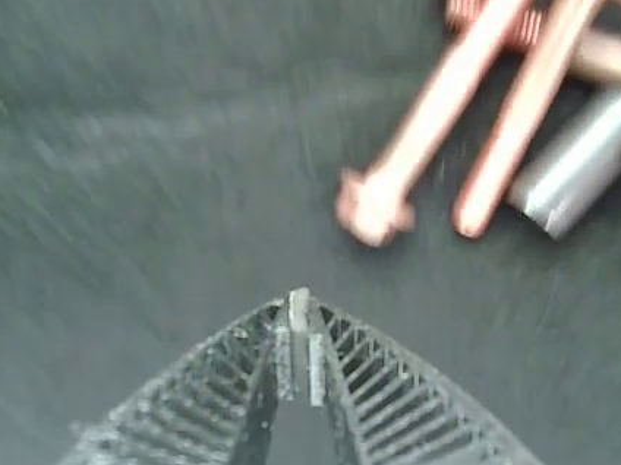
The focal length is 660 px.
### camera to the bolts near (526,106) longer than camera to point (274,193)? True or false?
False

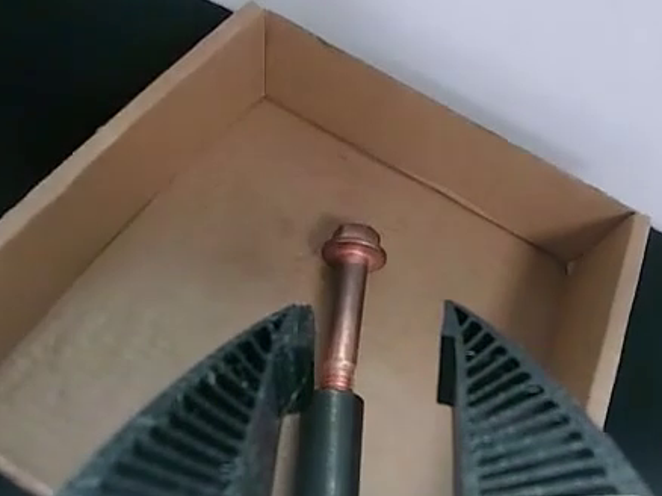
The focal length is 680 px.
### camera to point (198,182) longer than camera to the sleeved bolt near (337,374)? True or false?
True

